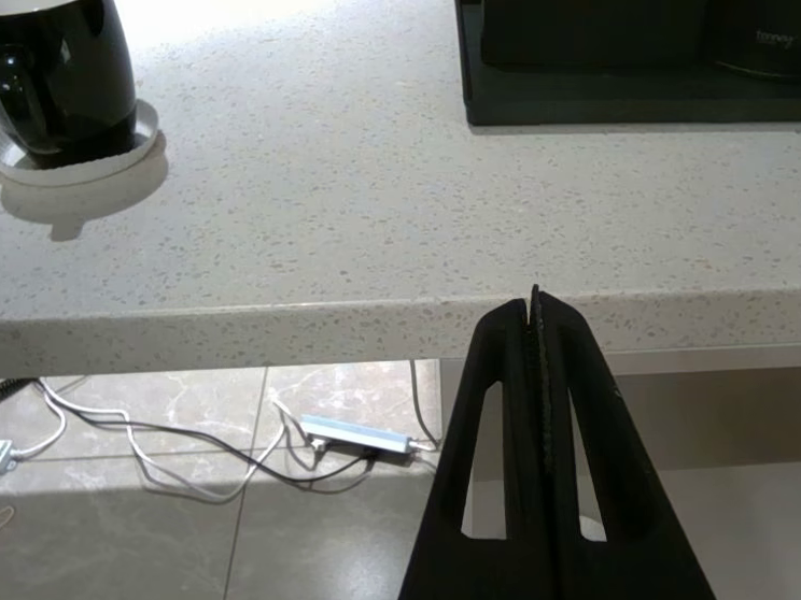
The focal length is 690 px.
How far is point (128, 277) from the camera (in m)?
0.337
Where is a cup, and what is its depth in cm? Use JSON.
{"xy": [27, 23], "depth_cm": 33.8}
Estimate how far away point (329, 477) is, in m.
1.223
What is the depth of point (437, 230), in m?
0.365
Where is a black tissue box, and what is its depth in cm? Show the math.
Pixel: (582, 12)
Opposite edges: (483, 11), (704, 11)
Size in pixels = 704 - 483 = 221 px
True size ~ 15.8 cm
Depth = focal length * true size / size in pixels = 690 * 15.8 / 221 = 49.3 cm
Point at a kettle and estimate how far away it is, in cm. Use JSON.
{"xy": [798, 12], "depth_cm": 47.3}
